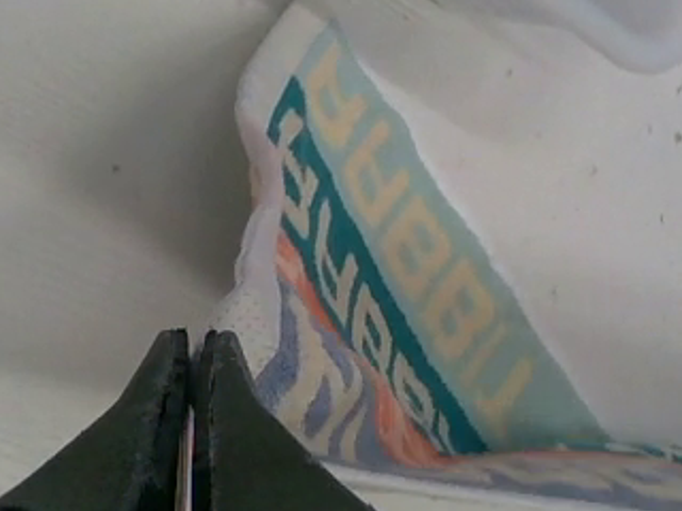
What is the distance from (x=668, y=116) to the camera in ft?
1.565

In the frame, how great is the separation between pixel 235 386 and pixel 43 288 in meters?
0.206

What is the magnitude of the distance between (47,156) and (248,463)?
0.768ft

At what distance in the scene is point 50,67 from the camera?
0.955 ft

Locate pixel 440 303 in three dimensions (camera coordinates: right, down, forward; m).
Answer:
(0.044, 0.022, 0.390)

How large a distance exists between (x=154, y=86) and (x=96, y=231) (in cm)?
6.0

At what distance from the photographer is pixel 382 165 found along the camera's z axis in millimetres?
369

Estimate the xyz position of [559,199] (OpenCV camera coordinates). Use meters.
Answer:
(0.110, -0.029, 0.435)

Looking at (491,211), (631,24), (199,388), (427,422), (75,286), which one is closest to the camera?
(199,388)

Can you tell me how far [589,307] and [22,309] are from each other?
0.290m

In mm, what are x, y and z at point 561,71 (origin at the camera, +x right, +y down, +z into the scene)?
(111, -94, 431)

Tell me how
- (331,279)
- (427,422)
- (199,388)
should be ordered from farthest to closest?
(427,422), (331,279), (199,388)

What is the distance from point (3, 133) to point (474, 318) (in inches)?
9.01

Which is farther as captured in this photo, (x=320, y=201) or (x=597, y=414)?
(x=597, y=414)

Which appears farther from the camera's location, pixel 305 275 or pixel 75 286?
pixel 305 275

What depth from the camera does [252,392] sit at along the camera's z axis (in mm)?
112

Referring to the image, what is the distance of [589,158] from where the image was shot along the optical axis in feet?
1.460

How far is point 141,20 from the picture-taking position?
0.309 metres

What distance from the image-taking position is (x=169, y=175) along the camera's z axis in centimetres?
31.9

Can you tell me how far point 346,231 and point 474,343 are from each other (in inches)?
3.58

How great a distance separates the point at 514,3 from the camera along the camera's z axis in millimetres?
312

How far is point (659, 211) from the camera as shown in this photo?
47.7 centimetres
